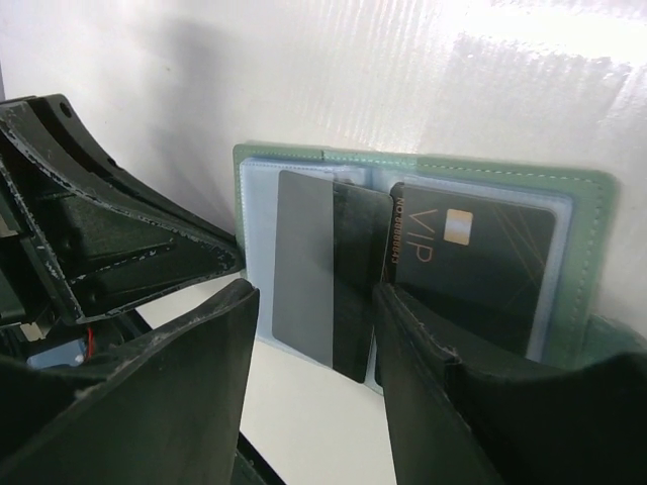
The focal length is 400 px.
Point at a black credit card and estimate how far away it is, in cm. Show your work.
Pixel: (468, 255)
Edges: (388, 249), (540, 283)
Apparent size = √((540 − 388)² + (283 − 249)²) = 156 px
Real size ≈ 5.0 cm
Distance from the camera = focal length × real size / apparent size = 400 × 5.0 / 156 = 12.8 cm
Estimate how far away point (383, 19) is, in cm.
13.4
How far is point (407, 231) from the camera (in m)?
0.136
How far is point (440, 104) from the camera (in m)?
0.129
